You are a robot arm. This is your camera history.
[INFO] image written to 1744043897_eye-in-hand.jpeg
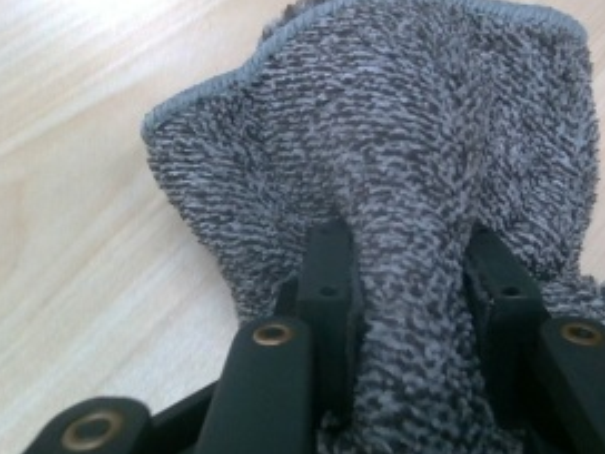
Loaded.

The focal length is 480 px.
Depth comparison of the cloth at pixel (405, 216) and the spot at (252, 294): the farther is the spot at (252, 294).
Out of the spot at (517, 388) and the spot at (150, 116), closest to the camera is the spot at (517, 388).
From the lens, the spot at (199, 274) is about thirteen centimetres away.
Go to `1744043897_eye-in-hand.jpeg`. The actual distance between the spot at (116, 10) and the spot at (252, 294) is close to thirteen centimetres.
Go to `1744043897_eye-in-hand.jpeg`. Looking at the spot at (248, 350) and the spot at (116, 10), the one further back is the spot at (116, 10).
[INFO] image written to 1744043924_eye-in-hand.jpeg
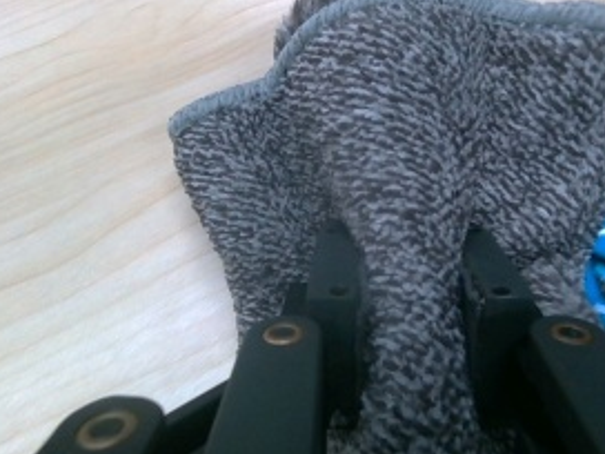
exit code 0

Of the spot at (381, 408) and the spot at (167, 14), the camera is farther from the spot at (167, 14).
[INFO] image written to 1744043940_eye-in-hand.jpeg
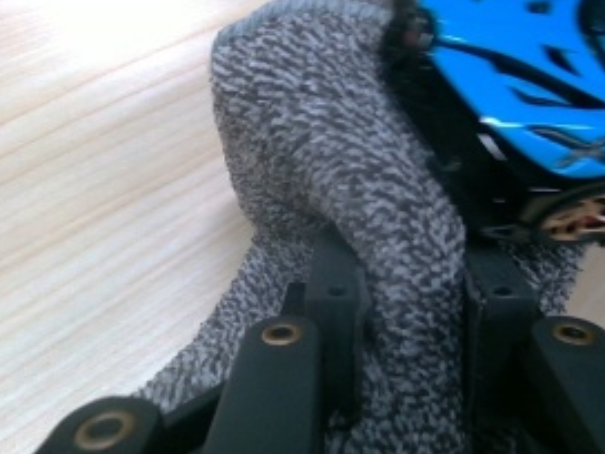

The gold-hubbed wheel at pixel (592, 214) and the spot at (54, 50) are nineteen centimetres apart.
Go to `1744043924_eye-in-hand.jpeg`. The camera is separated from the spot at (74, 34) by fifteen centimetres.
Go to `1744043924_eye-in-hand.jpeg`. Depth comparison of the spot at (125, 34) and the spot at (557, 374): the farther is the spot at (125, 34).
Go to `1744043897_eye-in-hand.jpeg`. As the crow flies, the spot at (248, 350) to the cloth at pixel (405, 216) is three centimetres.
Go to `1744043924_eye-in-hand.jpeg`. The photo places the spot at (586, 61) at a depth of eight centimetres.
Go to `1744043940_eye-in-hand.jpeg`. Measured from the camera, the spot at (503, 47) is eight centimetres away.
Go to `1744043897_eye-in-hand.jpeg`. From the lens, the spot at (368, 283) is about eight centimetres away.
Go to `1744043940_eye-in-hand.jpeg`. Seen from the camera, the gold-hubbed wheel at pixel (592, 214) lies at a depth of eight centimetres.
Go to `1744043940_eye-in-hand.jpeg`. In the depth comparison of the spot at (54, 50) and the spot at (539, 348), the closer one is the spot at (539, 348).
